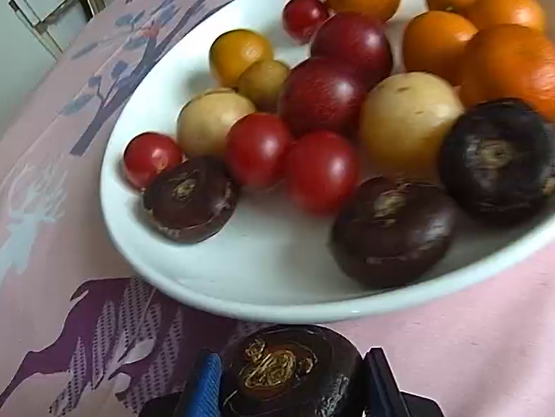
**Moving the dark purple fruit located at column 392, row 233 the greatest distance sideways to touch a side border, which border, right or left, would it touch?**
Left

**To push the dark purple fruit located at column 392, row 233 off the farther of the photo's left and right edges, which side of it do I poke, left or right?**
Right

